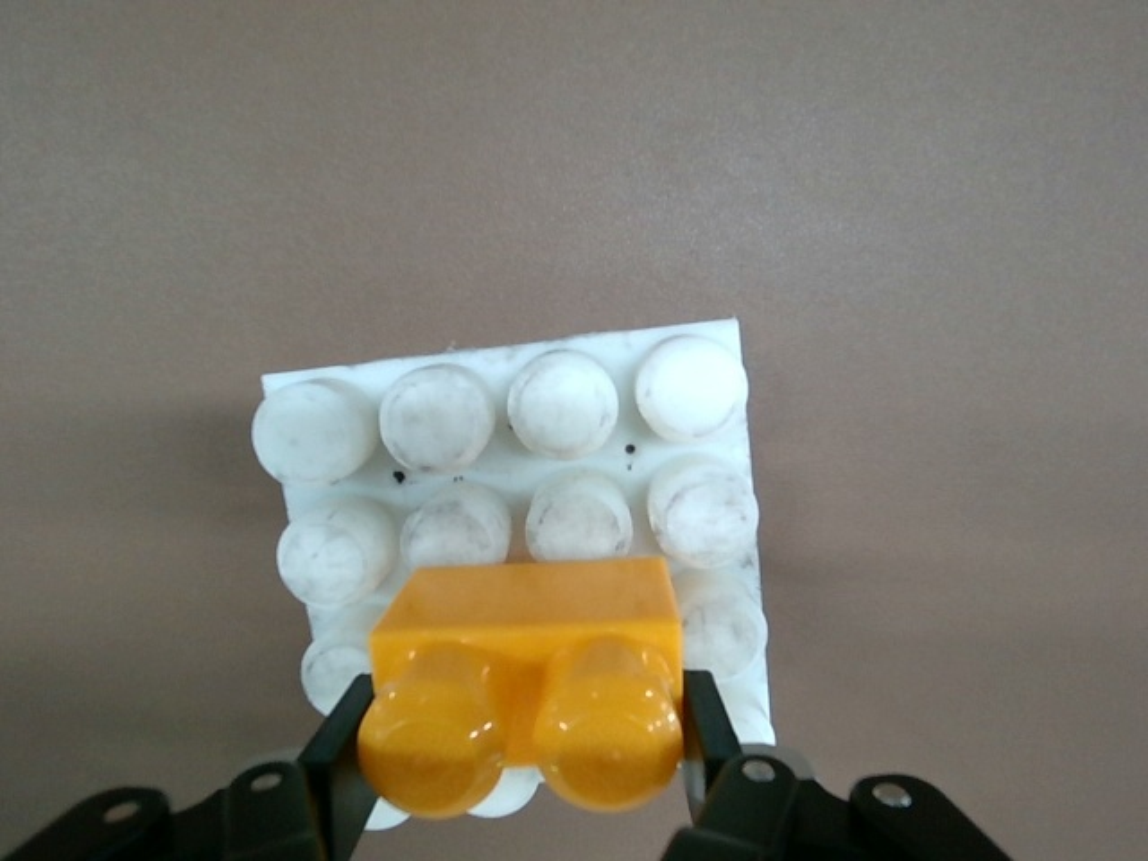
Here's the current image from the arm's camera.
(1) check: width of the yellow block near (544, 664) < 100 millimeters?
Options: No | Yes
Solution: Yes
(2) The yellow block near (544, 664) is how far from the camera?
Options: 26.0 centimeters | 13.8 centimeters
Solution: 13.8 centimeters
